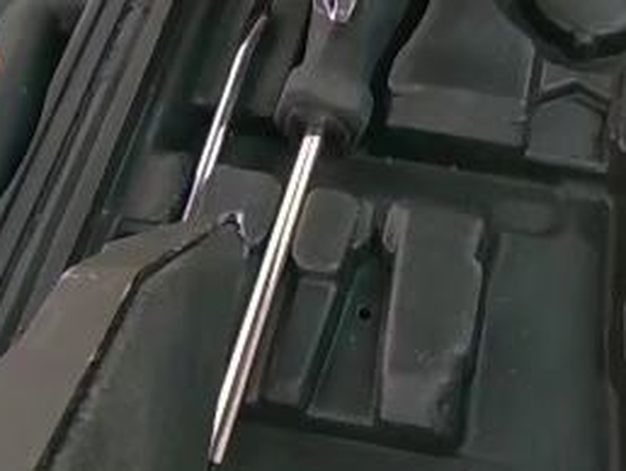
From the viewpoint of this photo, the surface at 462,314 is 20 cm away.
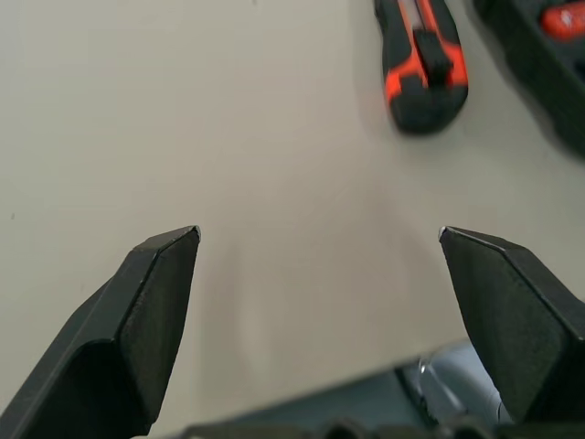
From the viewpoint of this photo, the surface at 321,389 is 14 cm away.
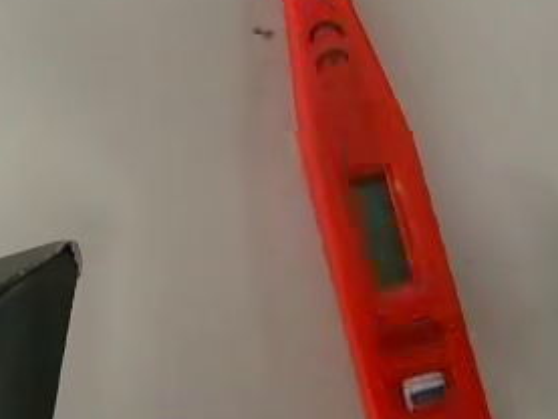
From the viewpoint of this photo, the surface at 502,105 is 13 cm away.
